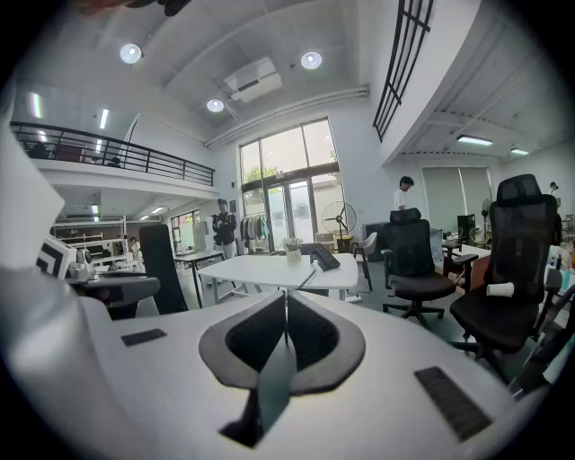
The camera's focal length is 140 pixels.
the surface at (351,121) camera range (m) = 3.33
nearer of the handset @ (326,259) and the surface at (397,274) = handset @ (326,259)
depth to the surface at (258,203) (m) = 4.81
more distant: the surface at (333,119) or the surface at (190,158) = surface at (190,158)
